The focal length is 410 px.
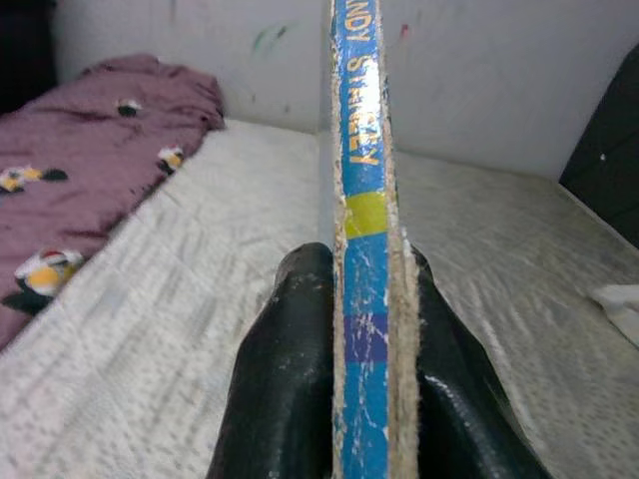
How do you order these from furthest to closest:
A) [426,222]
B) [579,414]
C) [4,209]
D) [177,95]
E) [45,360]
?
[177,95]
[426,222]
[4,209]
[579,414]
[45,360]

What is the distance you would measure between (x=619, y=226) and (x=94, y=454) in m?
1.32

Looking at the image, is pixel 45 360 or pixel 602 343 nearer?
pixel 45 360

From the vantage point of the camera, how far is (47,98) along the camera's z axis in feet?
3.47

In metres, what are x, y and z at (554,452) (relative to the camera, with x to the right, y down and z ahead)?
(0.292, 0.267, 0.508)

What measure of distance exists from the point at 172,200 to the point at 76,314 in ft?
1.16

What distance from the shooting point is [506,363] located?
0.63 m

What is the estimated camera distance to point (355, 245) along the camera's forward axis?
2.54 inches

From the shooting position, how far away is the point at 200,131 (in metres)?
1.14

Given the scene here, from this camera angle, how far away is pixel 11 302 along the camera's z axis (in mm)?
528

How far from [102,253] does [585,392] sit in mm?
795

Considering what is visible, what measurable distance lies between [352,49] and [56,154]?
100.8cm

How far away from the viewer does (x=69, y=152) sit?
2.960 ft

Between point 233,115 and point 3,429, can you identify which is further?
point 233,115

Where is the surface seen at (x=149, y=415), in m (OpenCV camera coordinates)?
(-0.196, 0.197, 0.454)

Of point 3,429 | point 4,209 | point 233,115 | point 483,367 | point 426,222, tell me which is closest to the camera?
point 483,367

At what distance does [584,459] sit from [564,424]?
0.05m

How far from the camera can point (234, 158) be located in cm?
109.3

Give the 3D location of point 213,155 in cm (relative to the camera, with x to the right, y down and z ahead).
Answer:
(-29.4, -23.0, 108.0)

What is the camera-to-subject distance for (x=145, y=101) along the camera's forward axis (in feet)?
3.78

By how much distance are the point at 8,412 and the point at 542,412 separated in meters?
0.66

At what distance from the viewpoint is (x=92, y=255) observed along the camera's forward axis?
0.66 meters

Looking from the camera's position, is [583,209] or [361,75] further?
[583,209]
